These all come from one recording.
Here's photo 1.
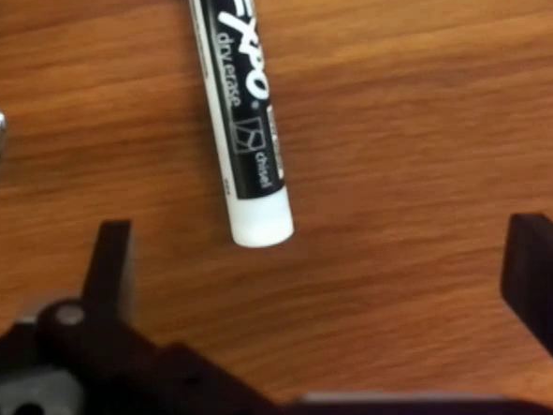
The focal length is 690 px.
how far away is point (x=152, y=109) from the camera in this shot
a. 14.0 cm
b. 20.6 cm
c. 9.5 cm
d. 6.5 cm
b
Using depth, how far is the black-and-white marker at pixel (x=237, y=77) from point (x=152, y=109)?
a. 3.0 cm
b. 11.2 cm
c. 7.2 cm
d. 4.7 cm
a
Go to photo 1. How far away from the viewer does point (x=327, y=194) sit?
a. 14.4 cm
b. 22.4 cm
b
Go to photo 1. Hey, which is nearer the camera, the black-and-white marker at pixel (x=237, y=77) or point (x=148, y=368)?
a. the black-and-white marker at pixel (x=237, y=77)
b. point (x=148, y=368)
b
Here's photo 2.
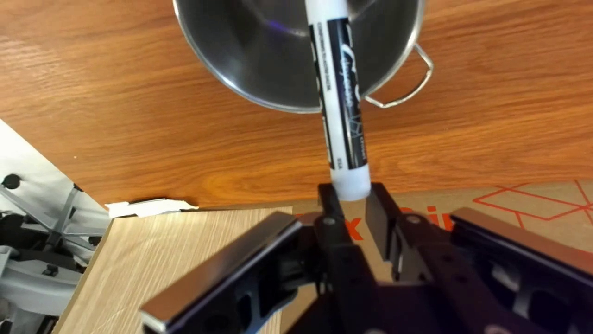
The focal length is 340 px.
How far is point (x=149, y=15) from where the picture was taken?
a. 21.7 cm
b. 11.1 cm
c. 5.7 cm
a
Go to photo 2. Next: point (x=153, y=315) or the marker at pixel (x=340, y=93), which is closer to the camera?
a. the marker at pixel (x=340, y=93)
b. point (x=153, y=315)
b
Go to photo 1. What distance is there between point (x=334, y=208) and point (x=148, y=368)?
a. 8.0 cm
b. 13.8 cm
b
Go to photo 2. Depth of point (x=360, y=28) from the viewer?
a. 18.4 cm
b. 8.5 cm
a
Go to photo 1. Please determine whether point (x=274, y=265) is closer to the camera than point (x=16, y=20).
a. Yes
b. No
b
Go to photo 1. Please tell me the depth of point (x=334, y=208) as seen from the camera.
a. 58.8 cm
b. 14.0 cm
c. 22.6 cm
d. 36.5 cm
c
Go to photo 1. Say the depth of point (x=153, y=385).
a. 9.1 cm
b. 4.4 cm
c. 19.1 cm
a
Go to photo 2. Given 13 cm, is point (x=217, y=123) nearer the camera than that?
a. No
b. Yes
a
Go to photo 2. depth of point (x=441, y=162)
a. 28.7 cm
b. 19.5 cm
a
